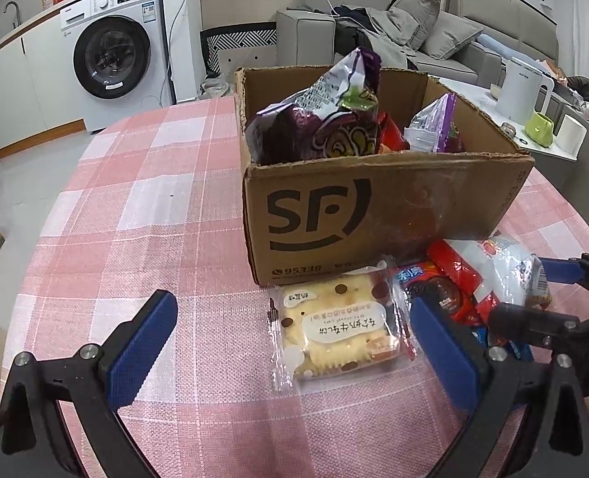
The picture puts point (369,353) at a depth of 165 millimetres.
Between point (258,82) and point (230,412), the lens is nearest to point (230,412).
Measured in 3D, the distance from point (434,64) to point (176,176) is 1722 millimetres.
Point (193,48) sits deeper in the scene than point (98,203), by 1168 millimetres.
